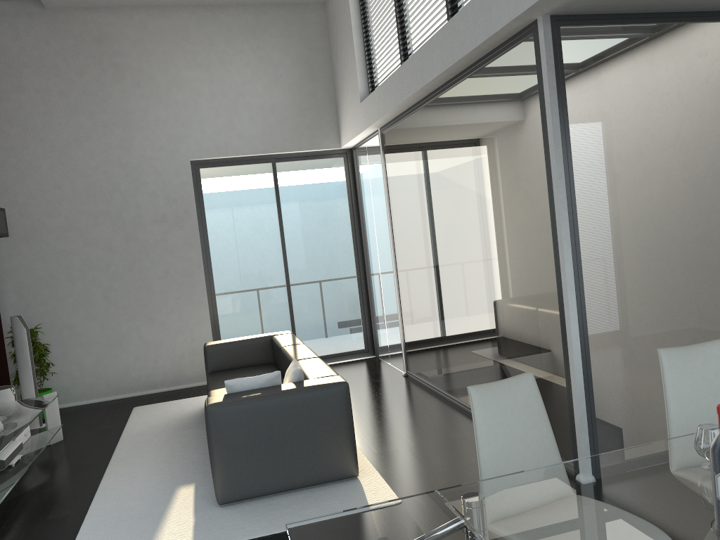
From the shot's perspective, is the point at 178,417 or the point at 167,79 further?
the point at 167,79

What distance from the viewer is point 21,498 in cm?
442

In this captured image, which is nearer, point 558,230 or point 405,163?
point 558,230

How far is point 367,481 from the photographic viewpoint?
4.02m

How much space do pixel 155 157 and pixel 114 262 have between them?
1314mm

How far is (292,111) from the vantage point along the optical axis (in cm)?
771

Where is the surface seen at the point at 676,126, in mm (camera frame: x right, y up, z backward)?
(1894, 858, -3737)

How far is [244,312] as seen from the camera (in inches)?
304

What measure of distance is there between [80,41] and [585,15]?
5807 millimetres

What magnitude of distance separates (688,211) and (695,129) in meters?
0.50

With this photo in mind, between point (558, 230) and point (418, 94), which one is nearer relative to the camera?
point (558, 230)

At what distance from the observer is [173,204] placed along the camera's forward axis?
739 centimetres

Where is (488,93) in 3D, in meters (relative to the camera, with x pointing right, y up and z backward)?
(0.87, 1.19, -4.23)

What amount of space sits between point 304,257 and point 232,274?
928 mm

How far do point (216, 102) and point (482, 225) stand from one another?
427cm

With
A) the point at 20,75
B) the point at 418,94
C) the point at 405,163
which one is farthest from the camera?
the point at 20,75

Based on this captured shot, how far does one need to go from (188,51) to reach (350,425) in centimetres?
529

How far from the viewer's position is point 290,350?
5.38m

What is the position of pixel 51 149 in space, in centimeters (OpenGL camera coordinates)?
(-349, 136, -705)

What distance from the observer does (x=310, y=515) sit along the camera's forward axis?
11.9 feet

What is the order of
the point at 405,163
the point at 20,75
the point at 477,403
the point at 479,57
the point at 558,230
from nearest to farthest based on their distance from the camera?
the point at 477,403 < the point at 558,230 < the point at 479,57 < the point at 405,163 < the point at 20,75

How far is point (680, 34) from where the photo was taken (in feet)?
12.2

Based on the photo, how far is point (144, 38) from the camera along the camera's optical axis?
7260 millimetres
